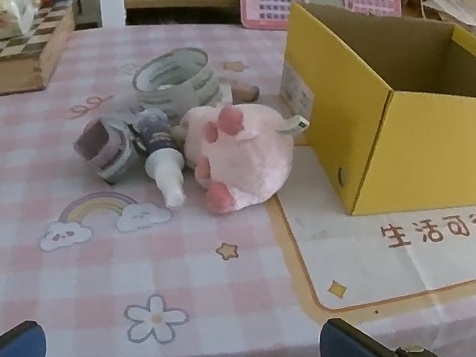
If a strip of tape covers one side edge of the picture far enough to hide the small white-nozzled bottle at column 163, row 166 but not the pink plush toy, which edge is it on: left or right?
Answer:
Left.
With pixel x growing to the right, is the x of the small white-nozzled bottle at column 163, row 166 minus the x of the pink plush toy positive or negative?
Answer:
Negative.
Sliding the open yellow cardboard box at column 409, row 137 straight sideways out of the frame, which way is the shorter trip, right or left?
Answer:
Right.
